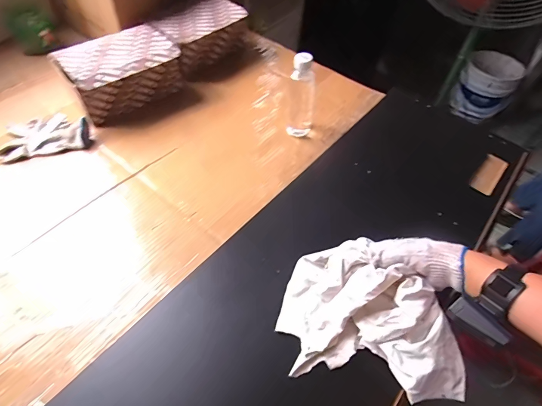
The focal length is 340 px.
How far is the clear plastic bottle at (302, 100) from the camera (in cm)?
73.7
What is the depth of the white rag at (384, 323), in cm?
49.2
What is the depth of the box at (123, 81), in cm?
78.6
